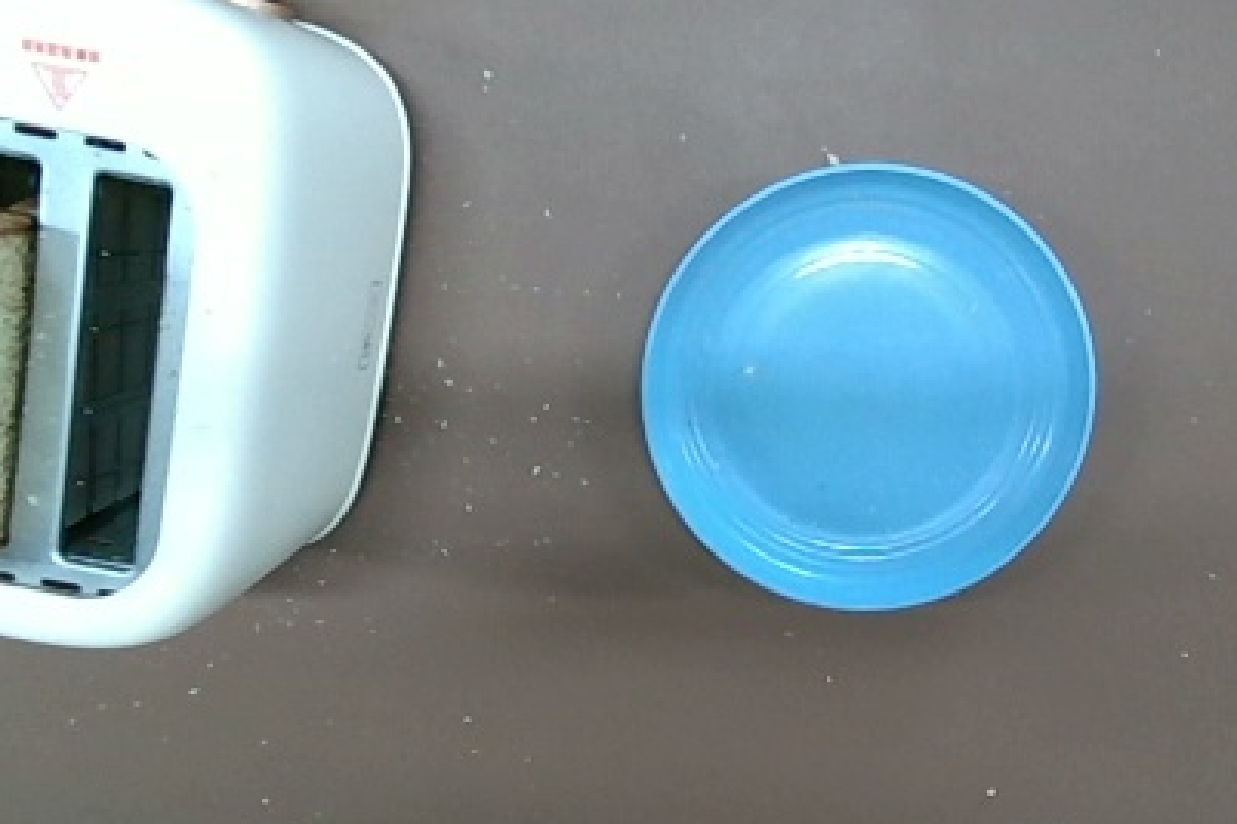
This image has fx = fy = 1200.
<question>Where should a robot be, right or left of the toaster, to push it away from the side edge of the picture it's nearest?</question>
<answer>left</answer>
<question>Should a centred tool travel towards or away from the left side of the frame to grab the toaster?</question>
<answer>towards</answer>
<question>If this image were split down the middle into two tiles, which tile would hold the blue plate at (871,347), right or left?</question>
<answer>right</answer>
